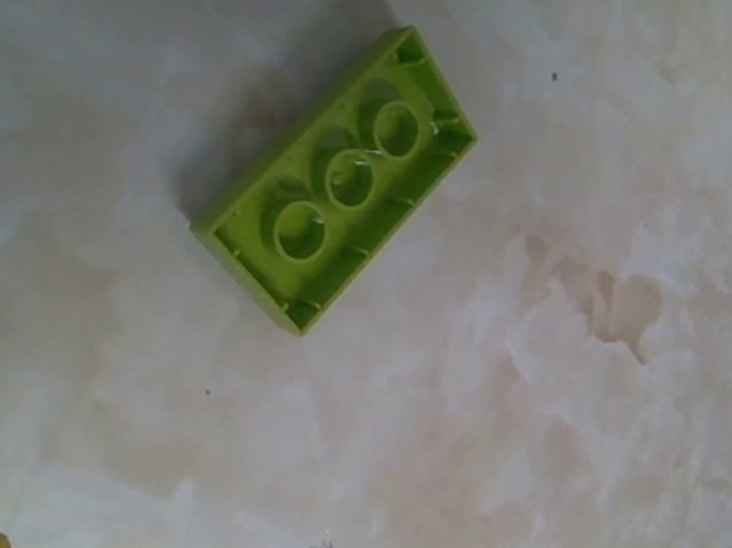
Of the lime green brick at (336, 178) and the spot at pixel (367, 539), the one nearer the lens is the lime green brick at (336, 178).
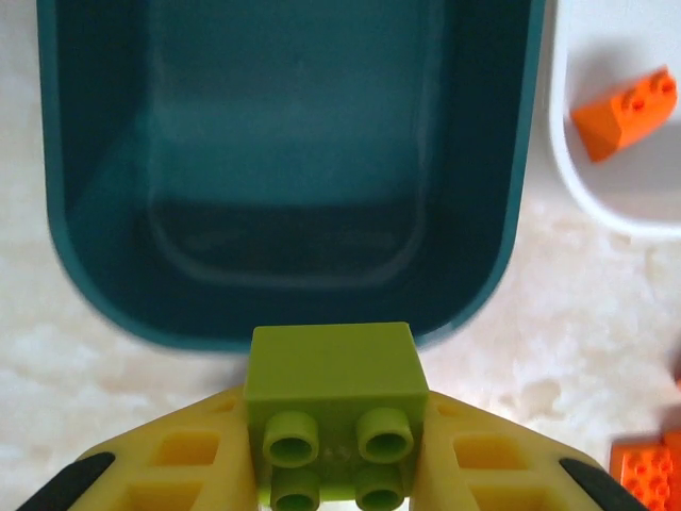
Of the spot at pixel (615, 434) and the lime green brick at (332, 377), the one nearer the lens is the lime green brick at (332, 377).
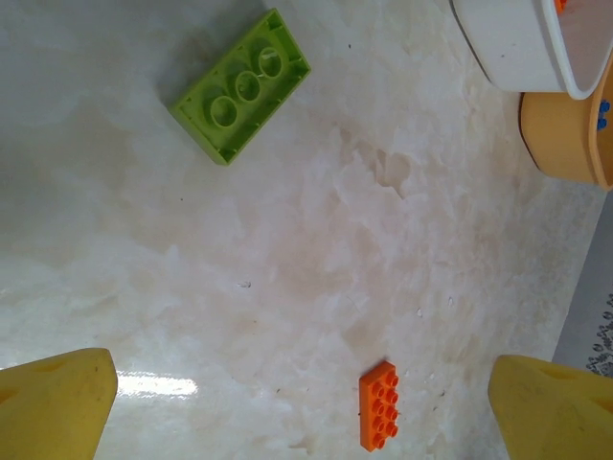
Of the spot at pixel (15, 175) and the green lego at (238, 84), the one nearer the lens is the spot at pixel (15, 175).
